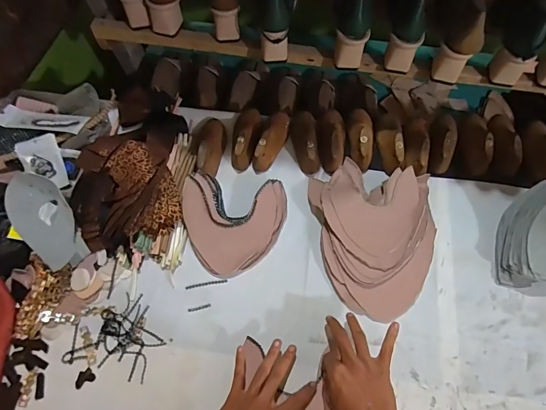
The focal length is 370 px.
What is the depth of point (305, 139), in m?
0.69
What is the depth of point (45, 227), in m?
0.60
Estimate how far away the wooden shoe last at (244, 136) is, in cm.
71.6
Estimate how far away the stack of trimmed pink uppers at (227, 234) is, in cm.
63.7
